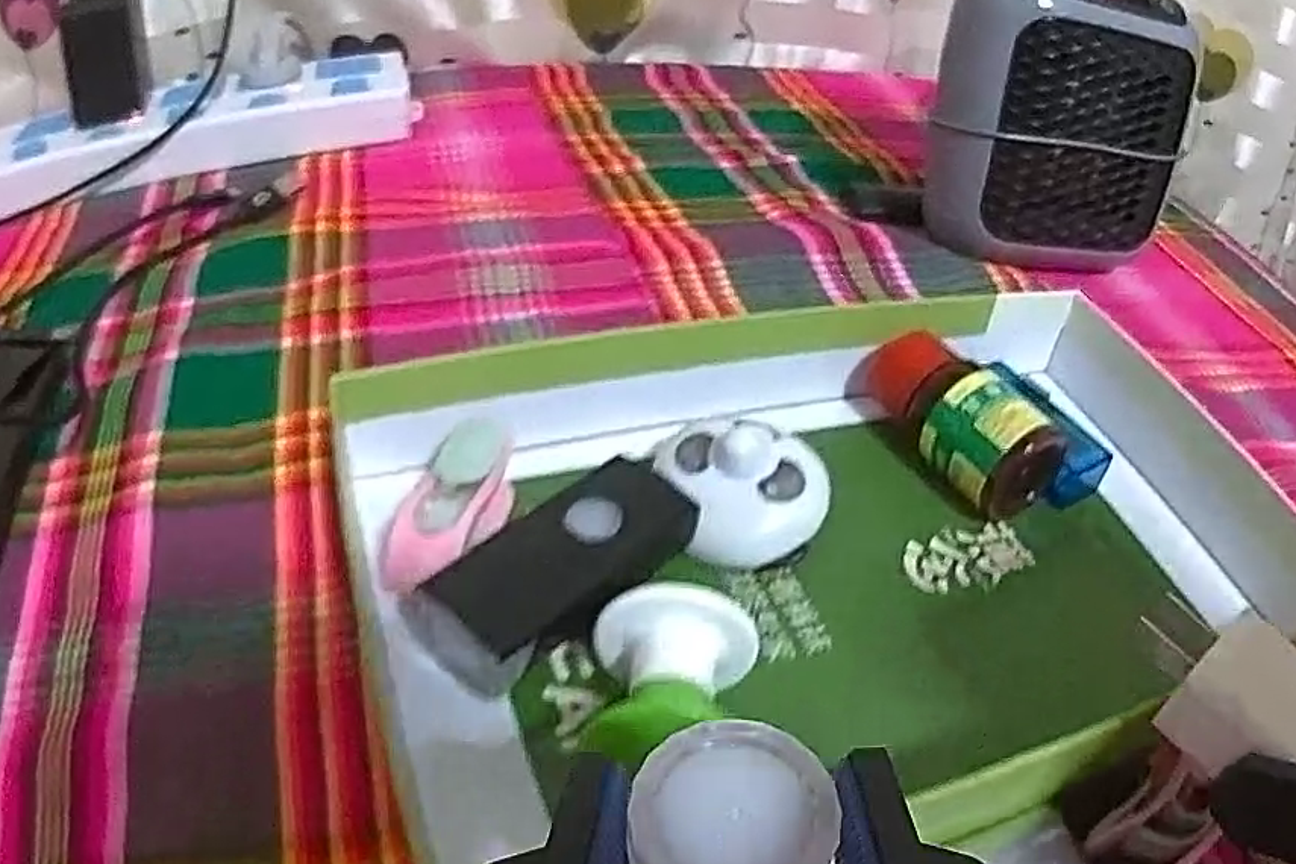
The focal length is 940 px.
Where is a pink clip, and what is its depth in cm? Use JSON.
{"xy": [452, 507], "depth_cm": 20.6}
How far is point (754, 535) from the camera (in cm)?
22.5
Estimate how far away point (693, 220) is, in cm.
36.7
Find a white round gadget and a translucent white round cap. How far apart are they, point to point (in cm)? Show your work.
White round gadget: at (743, 494), depth ≈ 22.5 cm
Translucent white round cap: at (731, 843), depth ≈ 10.9 cm
Difference across the image ≈ 4.8 cm
Depth difference = 22.5 - 10.9 = 11.6 cm
Distance = √(difference across the image² + depth difference²) = √(4.8² + 11.6²) = 12.6 cm
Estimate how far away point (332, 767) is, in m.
0.179
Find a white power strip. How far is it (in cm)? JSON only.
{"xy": [188, 147], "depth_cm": 35.3}
